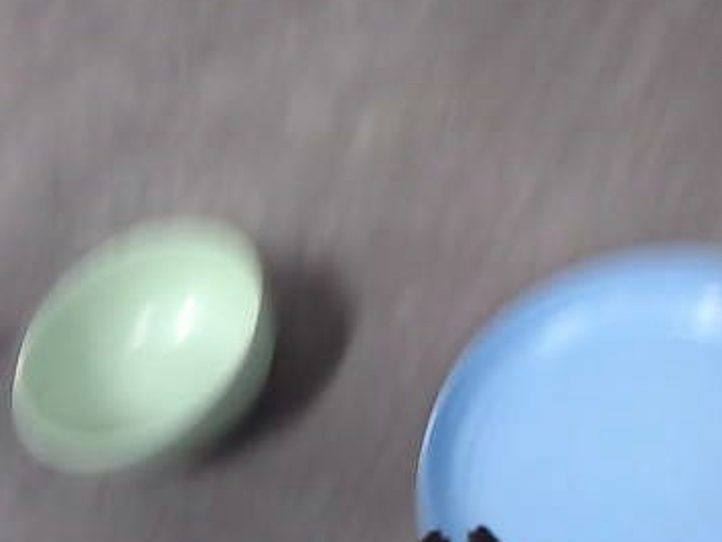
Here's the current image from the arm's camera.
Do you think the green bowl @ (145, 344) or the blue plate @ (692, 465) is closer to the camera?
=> blue plate
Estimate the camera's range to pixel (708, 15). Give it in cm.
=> 52.6
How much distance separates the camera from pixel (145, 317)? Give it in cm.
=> 52.0
